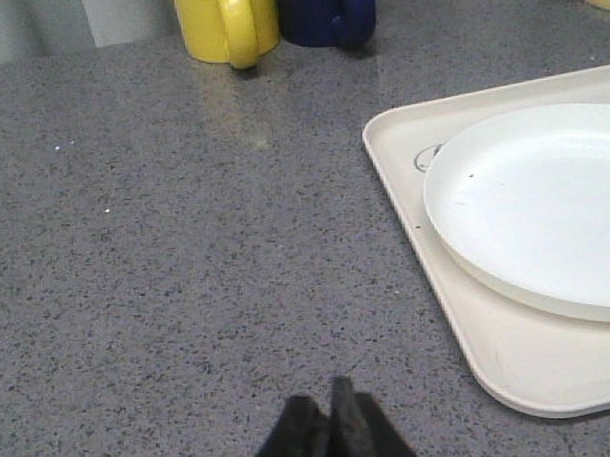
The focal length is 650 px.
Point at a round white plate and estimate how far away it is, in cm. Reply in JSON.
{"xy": [590, 212], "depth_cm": 36.9}
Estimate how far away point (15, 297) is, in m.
0.370
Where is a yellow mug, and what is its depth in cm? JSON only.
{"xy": [233, 32], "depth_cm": 52.0}
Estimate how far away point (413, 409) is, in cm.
28.8
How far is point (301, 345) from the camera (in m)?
0.322
